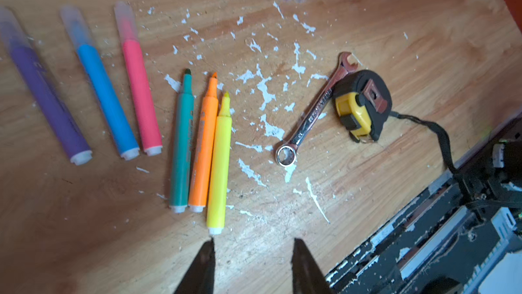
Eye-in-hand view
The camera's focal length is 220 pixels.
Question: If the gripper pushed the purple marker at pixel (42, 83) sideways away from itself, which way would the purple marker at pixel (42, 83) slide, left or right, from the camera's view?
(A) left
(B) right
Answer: (A) left

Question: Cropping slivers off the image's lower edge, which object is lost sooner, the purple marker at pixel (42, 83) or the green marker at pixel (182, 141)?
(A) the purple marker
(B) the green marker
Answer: (B) the green marker

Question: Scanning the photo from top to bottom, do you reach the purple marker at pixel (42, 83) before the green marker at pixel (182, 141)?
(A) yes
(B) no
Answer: (A) yes

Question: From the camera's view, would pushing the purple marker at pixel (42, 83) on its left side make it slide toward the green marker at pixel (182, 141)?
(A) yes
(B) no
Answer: (A) yes

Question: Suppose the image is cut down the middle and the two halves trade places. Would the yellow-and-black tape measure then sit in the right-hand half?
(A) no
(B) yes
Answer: (A) no

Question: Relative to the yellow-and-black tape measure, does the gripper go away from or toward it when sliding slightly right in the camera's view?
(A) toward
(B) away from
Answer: (A) toward

